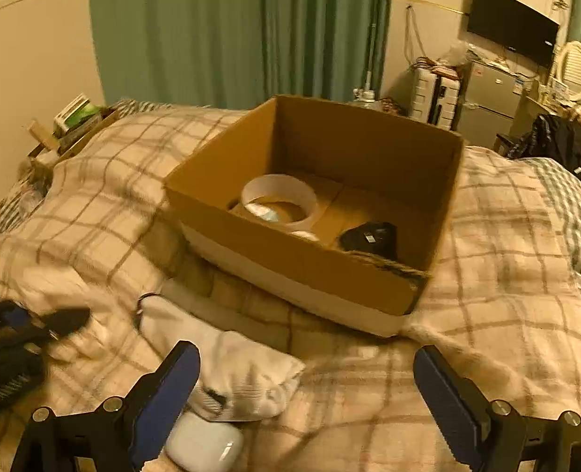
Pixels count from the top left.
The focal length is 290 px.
Give the 3D distance separating the white tape roll at (280, 197) and the white earbud case at (205, 450). Report lengths in centimeters. Around 26.9 centimeters
how far away is the white tape roll at (280, 197) from the camera in this shot
Report lengths in centimeters. Around 33.7 centimeters
The spot at (437, 344) is how far from the camera, in centimeters? Around 17.3 centimeters
Estimate depth: the white earbud case at (205, 450). Report lengths in centimeters. Around 14.7 centimeters
